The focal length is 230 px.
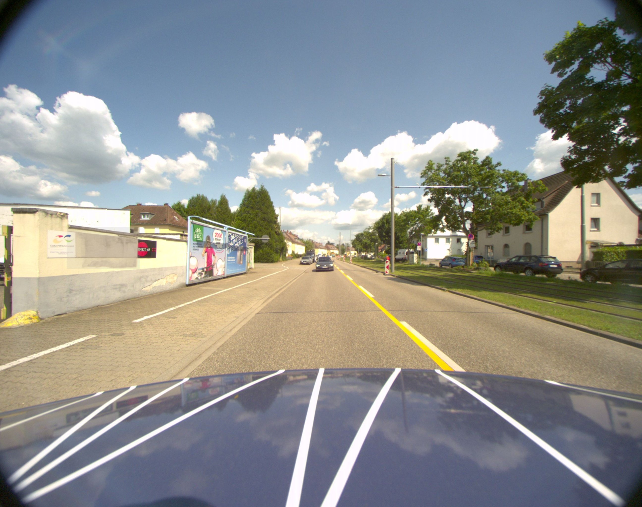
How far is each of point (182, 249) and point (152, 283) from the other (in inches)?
79.3

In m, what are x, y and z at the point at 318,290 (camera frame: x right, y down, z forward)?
(-0.16, 1.63, 10.73)

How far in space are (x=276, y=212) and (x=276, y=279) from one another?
2885 cm

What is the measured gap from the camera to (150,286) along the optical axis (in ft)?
25.5

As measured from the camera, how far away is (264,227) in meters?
38.1

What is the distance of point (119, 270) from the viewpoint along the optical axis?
21.7ft

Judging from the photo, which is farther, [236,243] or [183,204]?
[183,204]

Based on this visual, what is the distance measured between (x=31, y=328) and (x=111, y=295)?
6.07 ft

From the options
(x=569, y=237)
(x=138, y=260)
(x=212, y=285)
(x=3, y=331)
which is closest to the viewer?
(x=3, y=331)

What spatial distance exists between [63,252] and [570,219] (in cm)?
4129

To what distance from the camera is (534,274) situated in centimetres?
1630

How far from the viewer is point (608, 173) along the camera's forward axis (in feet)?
41.7

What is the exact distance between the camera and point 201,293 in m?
9.28

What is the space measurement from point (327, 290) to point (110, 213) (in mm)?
17611

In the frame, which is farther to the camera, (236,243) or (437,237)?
(437,237)

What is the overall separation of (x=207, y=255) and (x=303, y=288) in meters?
5.15

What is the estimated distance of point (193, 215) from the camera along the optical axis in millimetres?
53399

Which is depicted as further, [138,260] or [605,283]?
[605,283]

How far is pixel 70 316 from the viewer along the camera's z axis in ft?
17.4

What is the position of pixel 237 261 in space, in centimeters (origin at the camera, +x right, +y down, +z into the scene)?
(-579, 35, 1534)

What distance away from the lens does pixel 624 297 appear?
906 centimetres

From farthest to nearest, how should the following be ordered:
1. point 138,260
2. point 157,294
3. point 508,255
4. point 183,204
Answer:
point 183,204 → point 508,255 → point 157,294 → point 138,260

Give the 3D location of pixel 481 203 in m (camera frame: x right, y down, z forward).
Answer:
(14.90, -4.89, 21.10)
